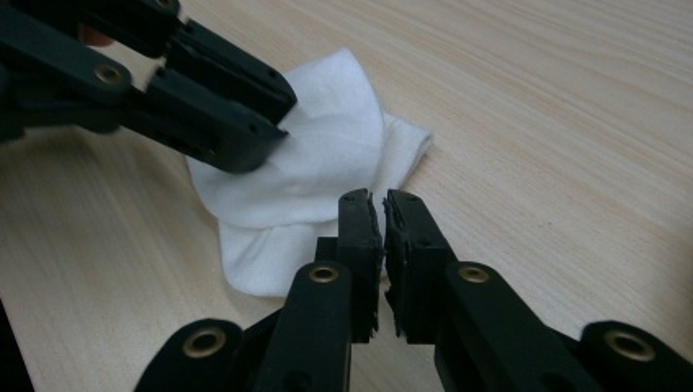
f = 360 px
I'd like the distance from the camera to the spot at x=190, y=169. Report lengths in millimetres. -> 145 millimetres
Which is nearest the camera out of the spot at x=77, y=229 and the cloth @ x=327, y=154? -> The cloth @ x=327, y=154
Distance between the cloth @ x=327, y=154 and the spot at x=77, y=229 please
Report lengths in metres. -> 0.11 metres
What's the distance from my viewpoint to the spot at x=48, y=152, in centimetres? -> 16 centimetres
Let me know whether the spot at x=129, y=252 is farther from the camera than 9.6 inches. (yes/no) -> No
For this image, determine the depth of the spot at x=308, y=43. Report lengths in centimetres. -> 19 centimetres
